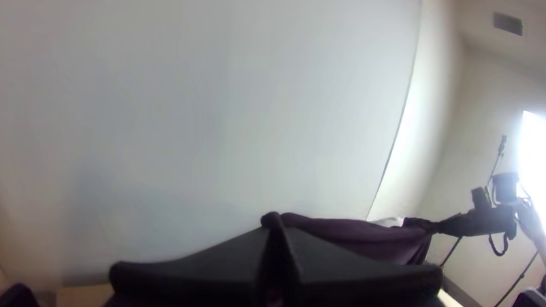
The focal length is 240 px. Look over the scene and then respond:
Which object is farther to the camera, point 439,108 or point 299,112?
point 439,108

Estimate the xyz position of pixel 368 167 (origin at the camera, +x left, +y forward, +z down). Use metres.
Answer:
(-0.460, 1.063, 0.064)

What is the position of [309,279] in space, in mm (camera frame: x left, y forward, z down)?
(-7, 40, 24)

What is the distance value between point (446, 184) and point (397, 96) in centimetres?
115.6

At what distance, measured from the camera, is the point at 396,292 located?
0.118 feet

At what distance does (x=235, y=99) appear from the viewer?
0.624 meters

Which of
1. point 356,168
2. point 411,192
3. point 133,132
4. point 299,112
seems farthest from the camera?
point 411,192

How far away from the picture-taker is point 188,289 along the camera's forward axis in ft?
0.119

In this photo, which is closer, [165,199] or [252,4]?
[252,4]

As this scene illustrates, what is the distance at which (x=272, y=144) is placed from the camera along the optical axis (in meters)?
0.741

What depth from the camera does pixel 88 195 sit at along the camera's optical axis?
0.485 m

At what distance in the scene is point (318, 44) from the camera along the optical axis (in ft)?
2.237

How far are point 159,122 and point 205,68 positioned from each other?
0.584 feet

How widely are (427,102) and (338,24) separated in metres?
0.881

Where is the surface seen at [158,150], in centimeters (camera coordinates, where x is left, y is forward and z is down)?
(29.7, 56.2, -1.1)

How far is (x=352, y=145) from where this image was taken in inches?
36.96

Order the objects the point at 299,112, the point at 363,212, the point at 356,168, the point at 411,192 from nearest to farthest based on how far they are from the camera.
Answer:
the point at 299,112, the point at 356,168, the point at 363,212, the point at 411,192

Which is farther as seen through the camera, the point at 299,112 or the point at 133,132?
the point at 299,112

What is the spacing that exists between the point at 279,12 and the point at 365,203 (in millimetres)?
1011

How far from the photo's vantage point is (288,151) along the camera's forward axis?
2.578 ft

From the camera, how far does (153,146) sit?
1.807 feet

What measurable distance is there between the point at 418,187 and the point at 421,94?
0.766 m

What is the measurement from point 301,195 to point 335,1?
2.370ft
